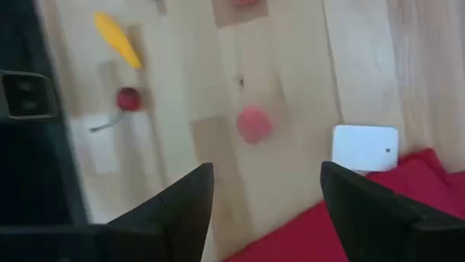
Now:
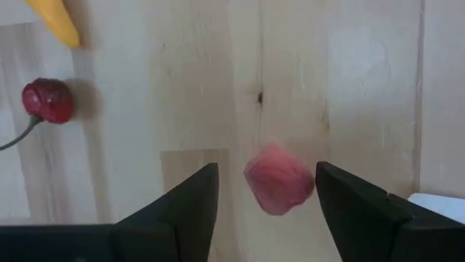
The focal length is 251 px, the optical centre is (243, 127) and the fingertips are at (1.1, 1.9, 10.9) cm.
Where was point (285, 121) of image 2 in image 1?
[257, 93]
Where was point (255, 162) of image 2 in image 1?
[241, 117]
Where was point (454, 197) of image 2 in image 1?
[365, 125]
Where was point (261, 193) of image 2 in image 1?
[245, 134]
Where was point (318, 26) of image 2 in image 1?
[269, 37]
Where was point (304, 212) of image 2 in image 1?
[271, 142]
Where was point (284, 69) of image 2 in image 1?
[253, 64]
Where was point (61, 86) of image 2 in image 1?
[134, 91]
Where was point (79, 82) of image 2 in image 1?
[141, 88]
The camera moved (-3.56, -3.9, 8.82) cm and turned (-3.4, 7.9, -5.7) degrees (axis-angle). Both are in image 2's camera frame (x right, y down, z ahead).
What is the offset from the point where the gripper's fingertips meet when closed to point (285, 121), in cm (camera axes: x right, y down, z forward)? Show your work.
Same point in image 1: (257, 93)
Lens distortion: small
With the camera's turn undone = (257, 93) rotated by (3.4, -7.9, 5.7) degrees = (226, 78)
Shift in x = 226 - 285 = -59 px
Pixels from centre = 226 - 243 = -17 px
Depth = (focal length × move right - pixels from centre × move ahead) / shift = (251 × (-3.56) - (-17) × 8.82) / (-59) = (-893.56 - (-149.94)) / (-59) = -743.62 / (-59) = 12.6 cm
Right of the camera = (x - centre x) × depth / focal length = (285 - 243) × 12.6 / 251 = 2.1 cm
Down from the camera = (y - centre y) × depth / focal length = (121 - 127) × 12.6 / 251 = -0.3 cm
Offset = (right, down, depth) - fingertips = (2.1, -0.3, 12.6) - (1.1, 1.9, 10.9) = (1.0, -2.2, 1.7) cm
Between the fingers? no
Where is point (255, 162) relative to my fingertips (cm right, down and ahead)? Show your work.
Same point in image 1: (241, 117)
Lens distortion: small
With the camera's turn undone = (241, 117) rotated by (3.4, -7.9, 5.7) degrees = (208, 100)
Shift in y = 100 - 162 = -62 px
Pixels from centre = 100 - 127 = -27 px
Depth = (focal length × move down - pixels from centre × move ahead) / shift = (251 × (-3.9) - (-27) × 8.82) / (-62) = (-978.9 - (-238.14)) / (-62) = -740.76 / (-62) = 11.9 cm
Right of the camera = (x - centre x) × depth / focal length = (255 - 243) × 11.9 / 251 = 0.6 cm
Down from the camera = (y - centre y) × depth / focal length = (162 - 127) × 11.9 / 251 = 1.7 cm
Offset = (right, down, depth) - fingertips = (0.6, 1.7, 11.9) - (1.1, 1.9, 10.9) = (-0.5, -0.2, 1.0) cm
Between the fingers? maybe
